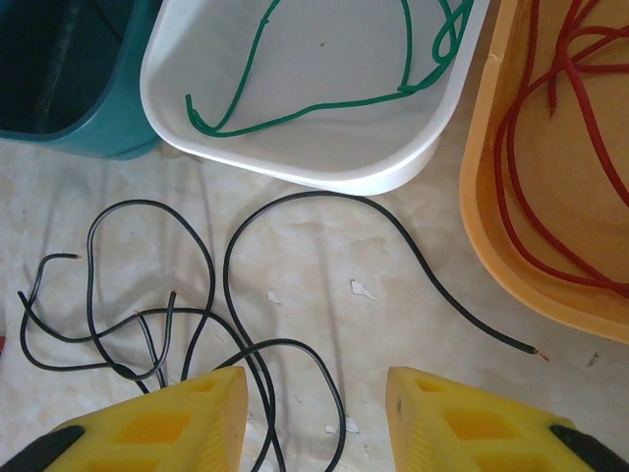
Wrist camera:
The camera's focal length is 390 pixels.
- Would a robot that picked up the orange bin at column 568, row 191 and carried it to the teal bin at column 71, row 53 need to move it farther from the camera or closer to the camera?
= farther
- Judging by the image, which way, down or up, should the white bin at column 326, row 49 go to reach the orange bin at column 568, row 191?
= down
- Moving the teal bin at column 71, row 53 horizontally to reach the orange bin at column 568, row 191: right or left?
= right
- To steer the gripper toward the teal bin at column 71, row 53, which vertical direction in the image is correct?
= up
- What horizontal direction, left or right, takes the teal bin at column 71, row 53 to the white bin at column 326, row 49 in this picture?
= right
